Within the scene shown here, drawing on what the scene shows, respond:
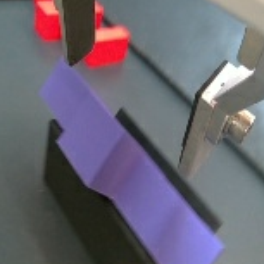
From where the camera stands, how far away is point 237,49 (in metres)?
0.385

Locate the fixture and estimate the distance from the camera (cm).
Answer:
(100, 233), 18.1 cm

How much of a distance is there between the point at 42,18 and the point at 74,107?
0.215 m

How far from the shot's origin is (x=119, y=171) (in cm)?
16.3

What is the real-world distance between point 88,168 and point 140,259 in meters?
0.052

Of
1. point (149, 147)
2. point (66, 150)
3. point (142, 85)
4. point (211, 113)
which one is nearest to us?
point (211, 113)

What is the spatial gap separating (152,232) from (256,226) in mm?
170

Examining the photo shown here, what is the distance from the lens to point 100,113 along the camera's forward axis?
15.0 cm

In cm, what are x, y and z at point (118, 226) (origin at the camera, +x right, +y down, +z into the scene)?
(-0.9, 4.5, 16.6)

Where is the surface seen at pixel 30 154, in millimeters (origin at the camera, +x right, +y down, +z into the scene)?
(-93, 15, 241)

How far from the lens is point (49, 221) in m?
0.205

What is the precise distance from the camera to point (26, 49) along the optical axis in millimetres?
345

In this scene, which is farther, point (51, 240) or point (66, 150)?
point (51, 240)

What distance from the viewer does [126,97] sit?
352 millimetres

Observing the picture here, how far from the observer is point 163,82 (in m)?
0.411

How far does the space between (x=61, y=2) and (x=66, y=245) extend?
0.128m

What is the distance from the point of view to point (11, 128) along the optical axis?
0.252 meters

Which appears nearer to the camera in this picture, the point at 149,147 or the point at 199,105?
the point at 199,105
